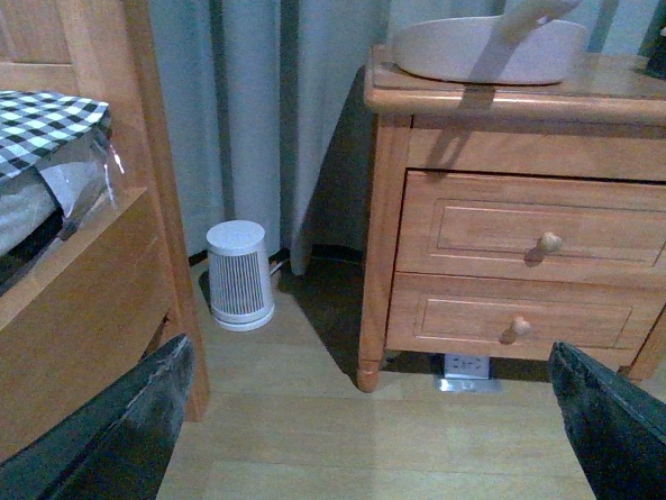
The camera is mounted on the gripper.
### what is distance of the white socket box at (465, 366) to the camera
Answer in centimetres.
about 82.7 centimetres

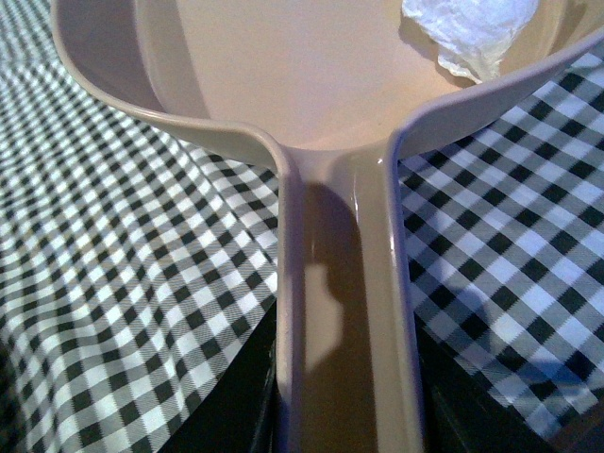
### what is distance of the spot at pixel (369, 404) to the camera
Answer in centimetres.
about 8.4 centimetres

